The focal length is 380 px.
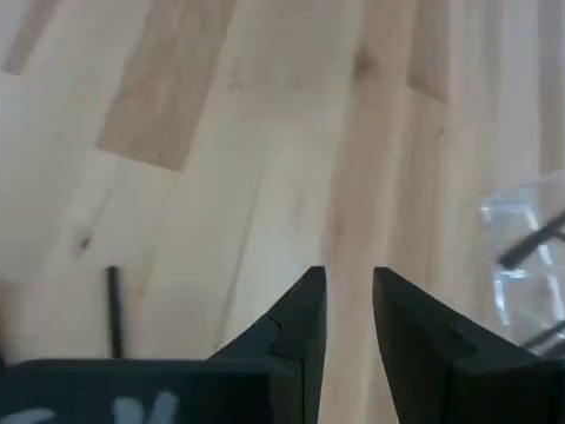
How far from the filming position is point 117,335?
0.601 feet

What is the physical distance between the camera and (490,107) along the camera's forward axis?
0.961 feet

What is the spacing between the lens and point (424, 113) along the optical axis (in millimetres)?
270

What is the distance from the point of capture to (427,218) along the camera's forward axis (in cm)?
24.7

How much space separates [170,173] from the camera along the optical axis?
20.8 centimetres

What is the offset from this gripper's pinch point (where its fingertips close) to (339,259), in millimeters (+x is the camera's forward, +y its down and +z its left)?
(115, 9, -14)

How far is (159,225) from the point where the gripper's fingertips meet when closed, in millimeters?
124

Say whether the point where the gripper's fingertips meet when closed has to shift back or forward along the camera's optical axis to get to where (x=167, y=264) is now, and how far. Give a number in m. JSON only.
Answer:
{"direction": "forward", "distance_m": 0.089}

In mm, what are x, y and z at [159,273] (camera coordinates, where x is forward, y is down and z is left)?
(195, 31, 61)

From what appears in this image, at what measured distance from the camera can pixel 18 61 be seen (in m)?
0.200

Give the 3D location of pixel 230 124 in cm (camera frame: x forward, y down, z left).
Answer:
(22.4, -5.1, 3.0)

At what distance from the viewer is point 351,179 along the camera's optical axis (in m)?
0.238

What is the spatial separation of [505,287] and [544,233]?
45 mm

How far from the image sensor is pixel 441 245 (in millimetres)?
245

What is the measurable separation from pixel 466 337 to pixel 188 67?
212 millimetres

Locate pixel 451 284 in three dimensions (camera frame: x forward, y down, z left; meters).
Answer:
(0.240, 0.047, -0.110)

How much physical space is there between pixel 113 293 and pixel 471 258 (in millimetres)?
217

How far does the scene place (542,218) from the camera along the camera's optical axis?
10.84 inches

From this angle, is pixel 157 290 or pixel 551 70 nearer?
pixel 157 290

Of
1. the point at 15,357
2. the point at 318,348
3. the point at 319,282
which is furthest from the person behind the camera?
the point at 15,357

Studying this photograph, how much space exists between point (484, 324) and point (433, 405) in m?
0.210

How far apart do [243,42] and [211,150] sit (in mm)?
77

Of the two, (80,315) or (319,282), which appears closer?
(319,282)

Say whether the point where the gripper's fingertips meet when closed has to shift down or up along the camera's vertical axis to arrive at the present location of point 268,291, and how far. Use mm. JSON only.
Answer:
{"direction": "down", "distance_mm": 24}

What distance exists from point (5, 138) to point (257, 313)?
14.8 centimetres

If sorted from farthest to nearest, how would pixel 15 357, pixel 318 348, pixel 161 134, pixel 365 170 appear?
pixel 365 170 > pixel 161 134 > pixel 15 357 > pixel 318 348

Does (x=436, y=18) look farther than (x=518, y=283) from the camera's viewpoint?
Yes
